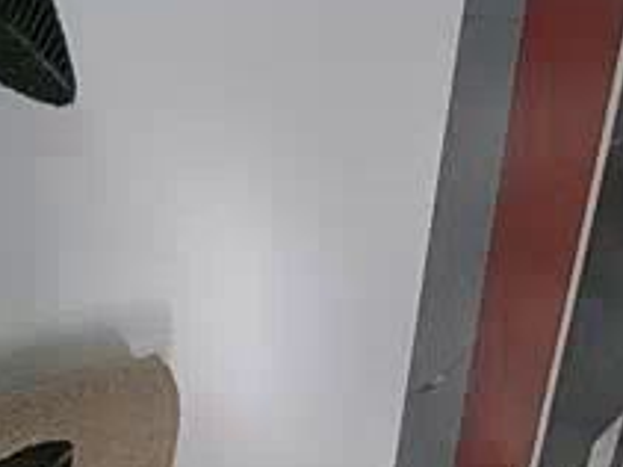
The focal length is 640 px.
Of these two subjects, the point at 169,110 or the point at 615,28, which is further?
the point at 615,28

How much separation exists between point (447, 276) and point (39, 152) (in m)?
1.989

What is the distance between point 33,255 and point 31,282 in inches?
0.50

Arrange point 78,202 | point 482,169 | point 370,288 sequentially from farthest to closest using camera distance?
point 482,169
point 370,288
point 78,202

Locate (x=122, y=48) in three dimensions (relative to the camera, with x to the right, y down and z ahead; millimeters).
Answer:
(-84, -82, 293)

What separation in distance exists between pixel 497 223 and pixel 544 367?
1.191m

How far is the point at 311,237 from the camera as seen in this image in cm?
41.2

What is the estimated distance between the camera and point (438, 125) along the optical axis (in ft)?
1.537

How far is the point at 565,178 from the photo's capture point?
2662 mm

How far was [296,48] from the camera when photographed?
0.361 metres

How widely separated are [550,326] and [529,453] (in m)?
0.808

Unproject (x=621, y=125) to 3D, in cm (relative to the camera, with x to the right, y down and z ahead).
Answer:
(143.8, -49.9, 294.3)

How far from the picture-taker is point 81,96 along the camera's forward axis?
0.285 m

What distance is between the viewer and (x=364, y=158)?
425 millimetres

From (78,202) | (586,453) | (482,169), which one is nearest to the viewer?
(78,202)

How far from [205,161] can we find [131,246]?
59 mm

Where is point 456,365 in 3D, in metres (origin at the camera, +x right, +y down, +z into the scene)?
(0.556, 0.505, 2.416)

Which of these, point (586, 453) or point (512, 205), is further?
point (586, 453)

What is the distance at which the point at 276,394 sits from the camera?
16.91 inches

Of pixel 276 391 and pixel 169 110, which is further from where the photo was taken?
pixel 276 391

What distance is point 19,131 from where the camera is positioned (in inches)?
10.70

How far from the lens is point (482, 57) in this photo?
6.427 feet

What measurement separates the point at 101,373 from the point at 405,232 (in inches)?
10.05
